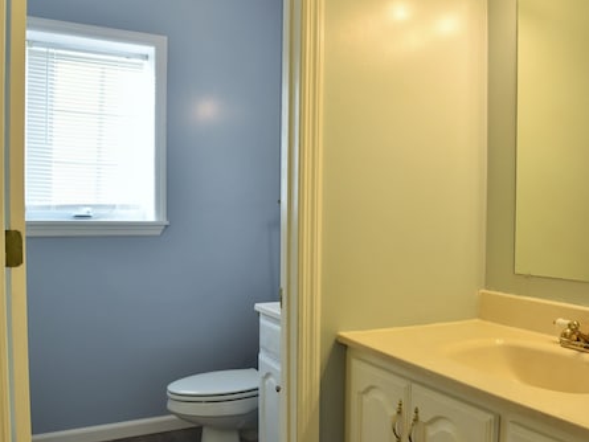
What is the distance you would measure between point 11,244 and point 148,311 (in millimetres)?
1825

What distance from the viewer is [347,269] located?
1703mm

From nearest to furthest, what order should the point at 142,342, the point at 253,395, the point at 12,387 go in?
1. the point at 12,387
2. the point at 253,395
3. the point at 142,342

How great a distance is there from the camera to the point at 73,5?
9.65 feet

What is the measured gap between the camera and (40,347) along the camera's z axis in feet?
9.51

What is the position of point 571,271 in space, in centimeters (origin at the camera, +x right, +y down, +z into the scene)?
(84, 15, 164)

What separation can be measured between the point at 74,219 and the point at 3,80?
5.85 feet

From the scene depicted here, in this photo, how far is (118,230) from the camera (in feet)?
9.92

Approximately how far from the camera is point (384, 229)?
1760 mm

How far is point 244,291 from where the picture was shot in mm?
3330

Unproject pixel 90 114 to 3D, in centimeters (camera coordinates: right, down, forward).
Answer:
(-106, -56, 305)

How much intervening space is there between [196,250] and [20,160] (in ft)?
6.18

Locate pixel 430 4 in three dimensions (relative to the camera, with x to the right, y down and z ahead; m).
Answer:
(0.45, -0.71, 1.83)

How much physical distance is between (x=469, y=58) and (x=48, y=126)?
2130 millimetres

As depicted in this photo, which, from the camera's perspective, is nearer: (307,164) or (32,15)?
(307,164)

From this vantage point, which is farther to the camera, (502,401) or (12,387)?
(12,387)

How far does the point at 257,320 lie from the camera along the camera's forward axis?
3.37 m

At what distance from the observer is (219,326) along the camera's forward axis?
3267mm

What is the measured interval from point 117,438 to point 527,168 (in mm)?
2507

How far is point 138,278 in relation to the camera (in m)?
3.09

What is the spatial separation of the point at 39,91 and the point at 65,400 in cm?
157

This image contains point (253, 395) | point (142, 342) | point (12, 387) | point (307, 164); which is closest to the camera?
point (12, 387)
